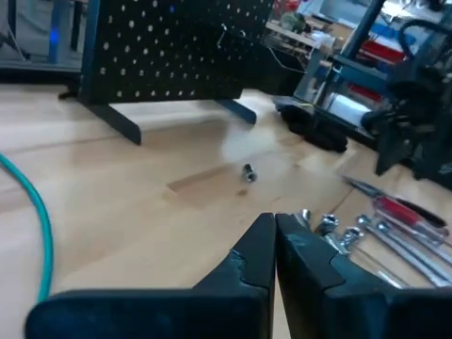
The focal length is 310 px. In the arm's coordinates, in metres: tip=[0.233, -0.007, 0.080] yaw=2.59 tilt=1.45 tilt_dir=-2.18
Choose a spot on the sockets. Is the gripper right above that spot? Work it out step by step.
Sockets: at (352, 235)
Spot straight below the gripper: below the picture
Offset right in the picture ~ 0.125 m
Offset up in the picture ~ 0.134 m
Picture right, in the arm's axes = (cos(yaw), sin(yaw)) = (cos(2.59), sin(2.59)) = (-0.852, 0.524)
Picture up, in the arm's axes = (-sin(yaw), cos(yaw)) = (-0.524, -0.852)
Move = offset right * picture right + offset up * picture up = 0.125 * (-0.852, 0.524) + 0.134 * (-0.524, -0.852) = (-0.177, -0.049) m
New position = tip + move = (0.233, -0.007) + (-0.177, -0.049) = (0.056, -0.056) m
Distance to move = sqrt((-0.177)**2 + (-0.049)**2) = 0.184 m
Lined up (within 0.02 m)? 0.184 >= 0.02, so no
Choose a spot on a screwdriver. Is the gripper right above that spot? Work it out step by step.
Screwdriver: at (404, 209)
Spot straight below the gripper: below the picture
Offset right in the picture ~ 0.245 m
Offset up in the picture ~ 0.246 m
Picture right, in the arm's axes = (cos(yaw), sin(yaw)) = (cos(2.59), sin(2.59)) = (-0.852, 0.524)
Picture up, in the arm's axes = (-sin(yaw), cos(yaw)) = (-0.524, -0.852)
Move = offset right * picture right + offset up * picture up = 0.245 * (-0.852, 0.524) + 0.246 * (-0.524, -0.852) = (-0.338, -0.081) m
New position = tip + move = (0.233, -0.007) + (-0.338, -0.081) = (-0.105, -0.088) m
Distance to move = sqrt((-0.338)**2 + (-0.081)**2) = 0.348 m
Lined up (within 0.02 m)? 0.348 >= 0.02, so no
